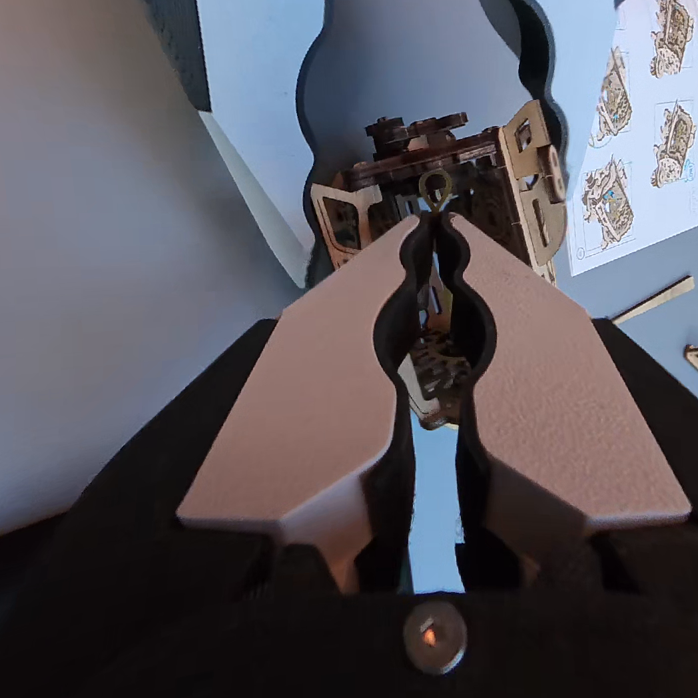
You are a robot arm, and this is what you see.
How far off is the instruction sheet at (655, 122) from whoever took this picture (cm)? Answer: 26.5 centimetres
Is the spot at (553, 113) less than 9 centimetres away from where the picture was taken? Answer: No
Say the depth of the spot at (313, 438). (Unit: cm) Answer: 7.9 centimetres
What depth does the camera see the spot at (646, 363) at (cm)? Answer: 8.0 centimetres
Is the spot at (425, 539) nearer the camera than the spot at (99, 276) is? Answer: No
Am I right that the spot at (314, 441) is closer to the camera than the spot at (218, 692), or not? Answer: No
